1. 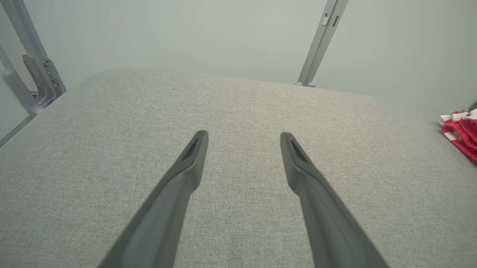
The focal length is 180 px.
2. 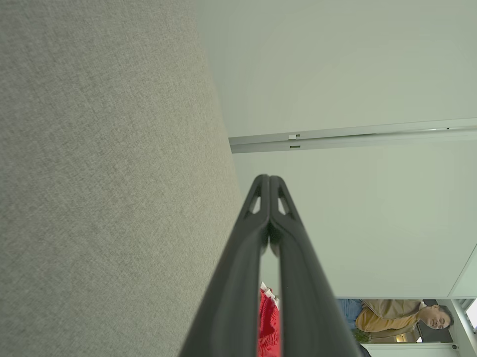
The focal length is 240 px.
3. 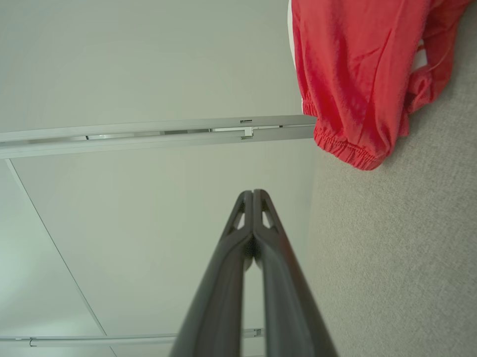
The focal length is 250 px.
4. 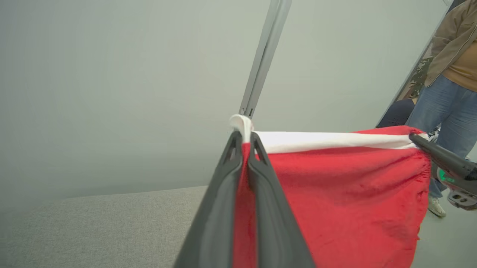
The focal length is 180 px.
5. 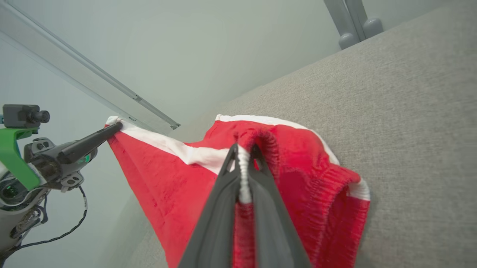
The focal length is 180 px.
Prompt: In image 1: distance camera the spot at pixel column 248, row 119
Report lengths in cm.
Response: 29.2 cm

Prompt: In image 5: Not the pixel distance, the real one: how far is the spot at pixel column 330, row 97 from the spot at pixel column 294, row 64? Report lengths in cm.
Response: 41.8 cm

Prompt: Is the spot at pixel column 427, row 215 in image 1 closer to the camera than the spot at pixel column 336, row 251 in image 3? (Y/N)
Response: Y

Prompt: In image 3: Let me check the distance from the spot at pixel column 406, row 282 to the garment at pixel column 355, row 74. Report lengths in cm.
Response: 15.7 cm

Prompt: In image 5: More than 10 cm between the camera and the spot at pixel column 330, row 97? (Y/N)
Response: Y

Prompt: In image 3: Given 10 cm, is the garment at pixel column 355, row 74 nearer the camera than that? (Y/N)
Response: N

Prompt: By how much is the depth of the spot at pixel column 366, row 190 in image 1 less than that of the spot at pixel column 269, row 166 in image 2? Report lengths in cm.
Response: 63.0 cm

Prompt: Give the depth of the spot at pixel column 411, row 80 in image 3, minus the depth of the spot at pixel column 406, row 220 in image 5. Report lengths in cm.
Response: 2.8 cm

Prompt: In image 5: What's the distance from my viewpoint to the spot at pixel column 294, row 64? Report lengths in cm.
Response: 56.9 cm

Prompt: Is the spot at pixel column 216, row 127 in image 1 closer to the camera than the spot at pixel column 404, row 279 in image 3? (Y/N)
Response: N

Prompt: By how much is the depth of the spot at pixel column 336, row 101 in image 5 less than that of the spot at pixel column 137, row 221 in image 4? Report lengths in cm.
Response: 14.9 cm

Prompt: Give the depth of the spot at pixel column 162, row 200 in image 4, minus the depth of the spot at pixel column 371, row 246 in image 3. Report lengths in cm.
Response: 17.4 cm

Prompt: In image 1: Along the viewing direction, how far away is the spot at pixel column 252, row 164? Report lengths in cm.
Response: 22.9 cm

